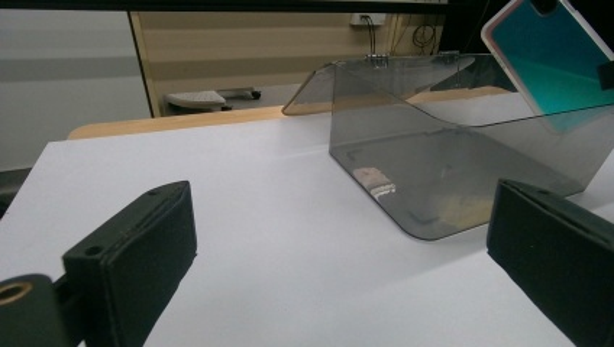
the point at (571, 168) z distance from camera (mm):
271
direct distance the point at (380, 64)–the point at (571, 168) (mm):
200
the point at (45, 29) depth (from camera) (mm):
1026
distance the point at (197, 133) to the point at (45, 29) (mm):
1066
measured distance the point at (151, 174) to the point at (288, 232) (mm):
153
